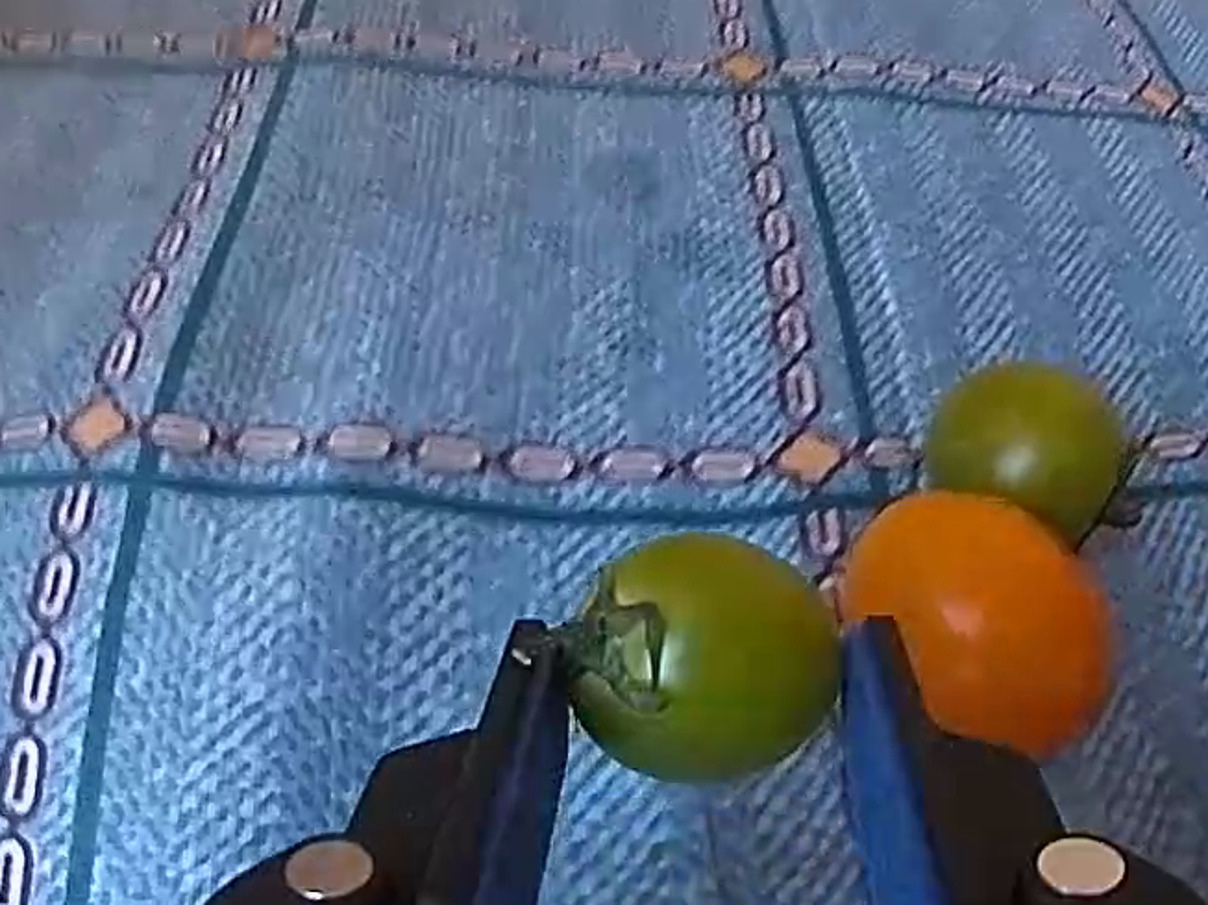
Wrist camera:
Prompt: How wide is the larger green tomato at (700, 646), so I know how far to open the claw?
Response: 28 mm.

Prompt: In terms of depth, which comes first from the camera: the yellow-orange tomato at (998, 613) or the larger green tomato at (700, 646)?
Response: The larger green tomato.

